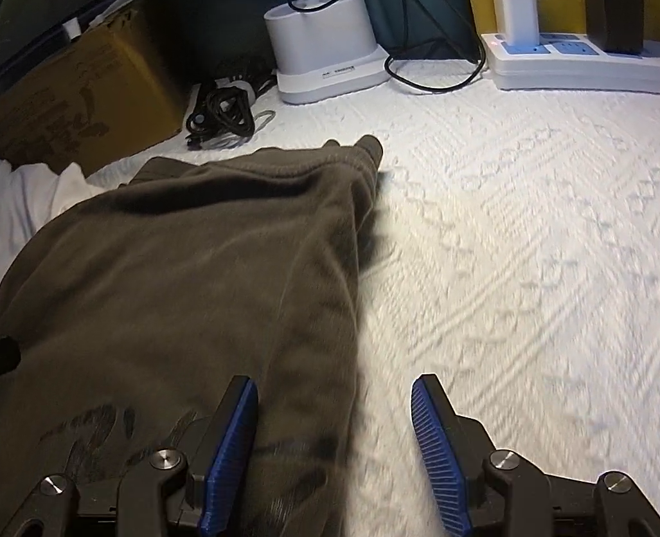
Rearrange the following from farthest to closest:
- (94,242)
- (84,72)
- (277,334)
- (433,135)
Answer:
(84,72)
(433,135)
(94,242)
(277,334)

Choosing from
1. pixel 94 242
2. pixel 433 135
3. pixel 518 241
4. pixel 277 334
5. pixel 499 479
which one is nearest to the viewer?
pixel 499 479

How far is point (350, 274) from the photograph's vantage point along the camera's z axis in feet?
0.47

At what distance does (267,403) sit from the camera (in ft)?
0.38

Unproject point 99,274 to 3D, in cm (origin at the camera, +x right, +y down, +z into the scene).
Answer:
(-12.2, 0.3, 18.4)

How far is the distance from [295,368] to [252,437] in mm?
26

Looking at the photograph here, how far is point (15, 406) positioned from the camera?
0.14 metres

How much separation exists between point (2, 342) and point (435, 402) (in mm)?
205

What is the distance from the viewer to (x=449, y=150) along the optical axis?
0.21 m

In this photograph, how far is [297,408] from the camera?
0.11 meters

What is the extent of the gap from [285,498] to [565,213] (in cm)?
16.4

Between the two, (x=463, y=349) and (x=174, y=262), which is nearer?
(x=463, y=349)

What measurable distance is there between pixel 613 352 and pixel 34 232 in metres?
0.35

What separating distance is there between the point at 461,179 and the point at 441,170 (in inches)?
0.55

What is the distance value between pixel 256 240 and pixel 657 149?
0.24 meters

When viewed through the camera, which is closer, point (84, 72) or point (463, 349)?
point (463, 349)

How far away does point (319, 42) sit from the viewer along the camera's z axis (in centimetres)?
30.1

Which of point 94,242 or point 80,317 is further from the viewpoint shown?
point 94,242

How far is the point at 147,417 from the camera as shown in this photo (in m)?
0.13

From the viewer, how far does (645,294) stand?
0.12 meters

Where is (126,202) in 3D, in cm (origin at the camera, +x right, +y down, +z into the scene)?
(-11.9, -3.9, 20.6)

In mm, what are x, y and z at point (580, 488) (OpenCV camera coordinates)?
(57, 50, 66)

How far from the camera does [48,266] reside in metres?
0.18
